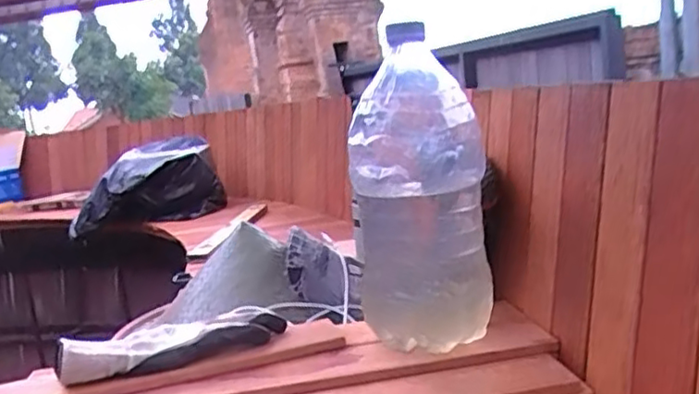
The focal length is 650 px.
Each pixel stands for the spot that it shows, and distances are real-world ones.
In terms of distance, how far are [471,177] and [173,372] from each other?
1.083ft

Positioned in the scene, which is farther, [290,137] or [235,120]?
[235,120]

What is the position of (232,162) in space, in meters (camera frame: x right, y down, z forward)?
(-0.466, -0.138, 2.592)

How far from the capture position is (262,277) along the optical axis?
871mm

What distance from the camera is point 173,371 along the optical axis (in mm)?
607

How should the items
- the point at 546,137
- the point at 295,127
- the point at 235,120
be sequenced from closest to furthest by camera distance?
the point at 546,137
the point at 295,127
the point at 235,120

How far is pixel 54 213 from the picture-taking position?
2577mm

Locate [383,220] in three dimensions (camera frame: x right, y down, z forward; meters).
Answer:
(0.032, 0.023, 0.621)

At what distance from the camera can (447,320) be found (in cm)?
58.4

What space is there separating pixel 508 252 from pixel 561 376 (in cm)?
17.5

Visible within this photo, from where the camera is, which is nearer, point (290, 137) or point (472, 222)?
point (472, 222)

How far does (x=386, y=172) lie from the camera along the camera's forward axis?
0.586 meters

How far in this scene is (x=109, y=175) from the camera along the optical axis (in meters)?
2.052

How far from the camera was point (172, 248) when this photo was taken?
2752 mm

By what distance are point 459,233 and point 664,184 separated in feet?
0.593

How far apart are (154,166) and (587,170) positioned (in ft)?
5.766

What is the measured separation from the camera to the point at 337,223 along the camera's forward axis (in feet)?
5.606

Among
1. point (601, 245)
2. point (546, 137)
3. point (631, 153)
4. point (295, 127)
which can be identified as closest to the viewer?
point (631, 153)

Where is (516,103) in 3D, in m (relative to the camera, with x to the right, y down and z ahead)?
(0.173, -0.097, 0.674)

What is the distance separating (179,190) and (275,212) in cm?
33.9

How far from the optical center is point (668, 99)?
424 millimetres

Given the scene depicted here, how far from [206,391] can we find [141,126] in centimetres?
232.8

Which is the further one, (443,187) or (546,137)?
(546,137)
